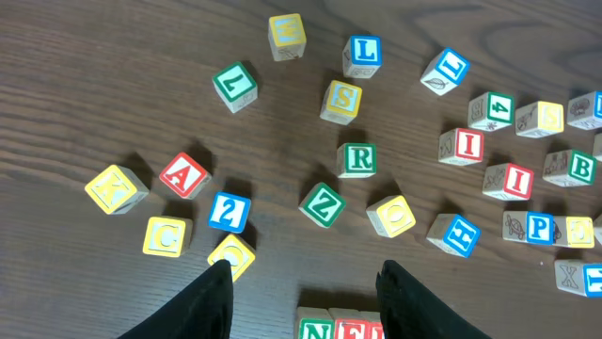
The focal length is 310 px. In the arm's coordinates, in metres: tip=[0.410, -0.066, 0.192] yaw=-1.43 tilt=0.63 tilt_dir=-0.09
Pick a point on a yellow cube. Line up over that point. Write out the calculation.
Yellow cube: at (389, 216)
Going straight down, the gripper lands at: (267, 237)
Gap right in the picture ~ 0.108 m
Gap up in the picture ~ 0.021 m
Picture right, in the arm's axes = (cos(yaw), sin(yaw)) = (cos(-1.43), sin(-1.43)) = (0.140, -0.990)
Picture up, in the arm's axes = (-sin(yaw), cos(yaw)) = (0.990, 0.140)
Move = gap right * picture right + gap up * picture up = 0.108 * (0.140, -0.990) + 0.021 * (0.990, 0.140) = (0.036, -0.104) m
Target = tip + move = (0.410, -0.066) + (0.036, -0.104) = (0.446, -0.170) m
Distance to move = sqrt(0.036**2 + (-0.104)**2) = 0.110 m
Lined up already (within 0.02 m)? 0.110 >= 0.02, so no
